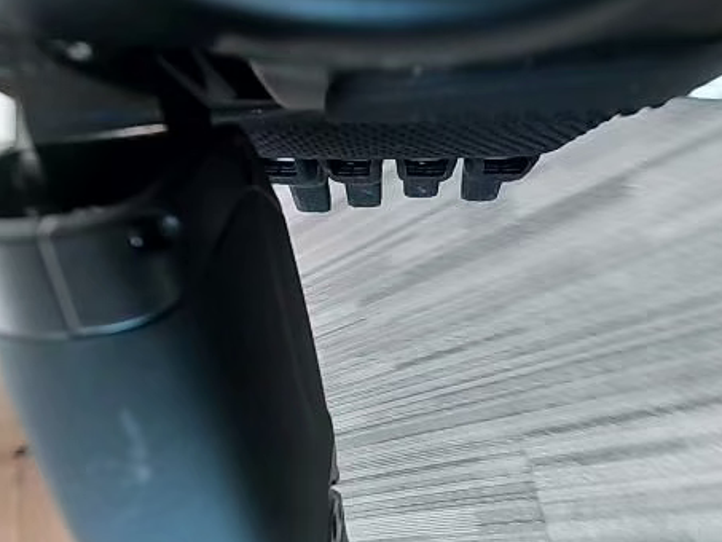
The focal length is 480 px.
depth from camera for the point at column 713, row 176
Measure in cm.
Its depth is about 55.5 cm.

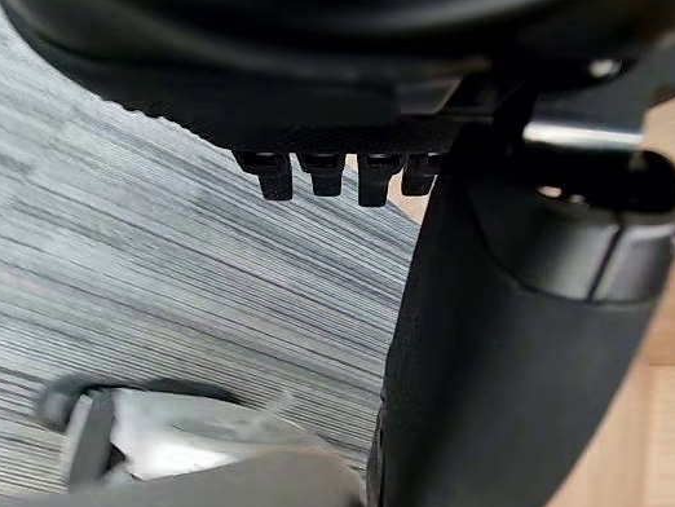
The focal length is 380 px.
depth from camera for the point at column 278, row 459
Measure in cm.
Its depth is about 10.2 cm.

